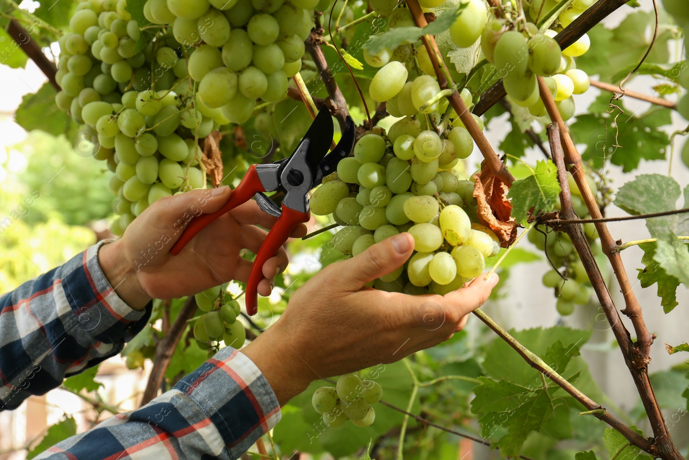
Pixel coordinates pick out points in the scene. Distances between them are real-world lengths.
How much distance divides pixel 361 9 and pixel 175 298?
21.3 inches

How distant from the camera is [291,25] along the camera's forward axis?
449mm

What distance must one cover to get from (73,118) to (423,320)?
59cm

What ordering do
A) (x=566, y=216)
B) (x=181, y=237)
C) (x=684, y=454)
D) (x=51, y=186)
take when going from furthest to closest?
(x=51, y=186)
(x=684, y=454)
(x=181, y=237)
(x=566, y=216)

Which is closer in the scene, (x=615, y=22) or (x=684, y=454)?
(x=684, y=454)

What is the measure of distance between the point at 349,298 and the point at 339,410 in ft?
0.68

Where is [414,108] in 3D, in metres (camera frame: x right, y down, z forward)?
(0.06, -0.11, 0.44)

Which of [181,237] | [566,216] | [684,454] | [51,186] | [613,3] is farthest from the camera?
[51,186]

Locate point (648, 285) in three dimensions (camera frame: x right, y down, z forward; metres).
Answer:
(0.31, 0.06, 0.52)

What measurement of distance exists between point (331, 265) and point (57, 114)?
2.55 ft

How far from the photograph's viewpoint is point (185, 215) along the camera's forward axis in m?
0.62

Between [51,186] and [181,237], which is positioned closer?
[181,237]

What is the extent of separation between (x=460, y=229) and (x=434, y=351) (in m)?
1.00

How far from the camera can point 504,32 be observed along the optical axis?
0.36m

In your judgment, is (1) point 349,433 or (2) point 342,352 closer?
(2) point 342,352

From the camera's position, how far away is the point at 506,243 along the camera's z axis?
0.48m

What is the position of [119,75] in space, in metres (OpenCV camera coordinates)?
(-0.29, -0.20, 0.65)

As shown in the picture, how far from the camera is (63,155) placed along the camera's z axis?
17.5 feet

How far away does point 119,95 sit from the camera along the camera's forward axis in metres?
0.70

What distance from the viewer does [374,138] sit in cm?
45

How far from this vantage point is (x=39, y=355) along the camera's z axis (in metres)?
0.73

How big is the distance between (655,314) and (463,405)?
0.49 m

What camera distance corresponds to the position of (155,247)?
0.67 meters
